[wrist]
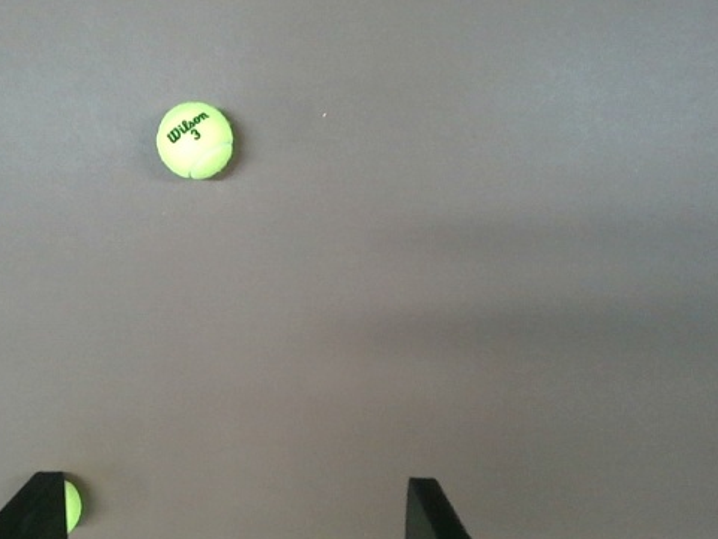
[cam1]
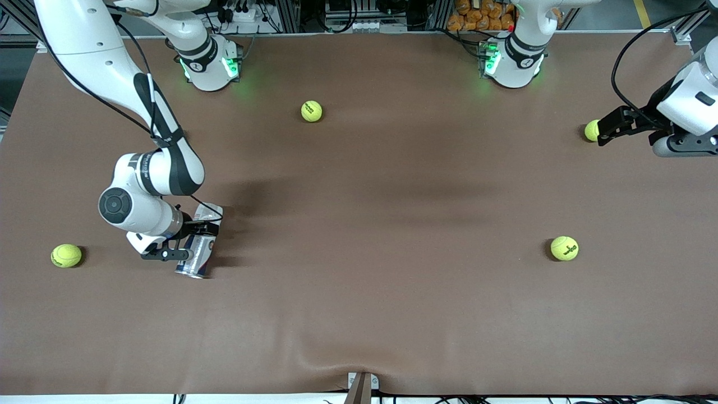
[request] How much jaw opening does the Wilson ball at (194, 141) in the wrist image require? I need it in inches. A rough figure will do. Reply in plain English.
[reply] I'd say 3 in.
